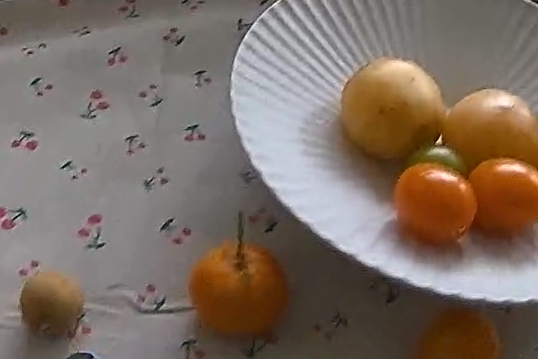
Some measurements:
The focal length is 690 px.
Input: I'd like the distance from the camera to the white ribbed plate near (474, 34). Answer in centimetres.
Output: 36.8
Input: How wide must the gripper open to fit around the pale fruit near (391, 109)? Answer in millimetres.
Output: 49
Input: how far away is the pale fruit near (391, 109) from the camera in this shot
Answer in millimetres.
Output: 306
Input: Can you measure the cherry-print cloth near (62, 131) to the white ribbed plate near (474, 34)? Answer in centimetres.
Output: 22.9
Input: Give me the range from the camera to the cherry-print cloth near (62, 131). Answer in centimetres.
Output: 33.8
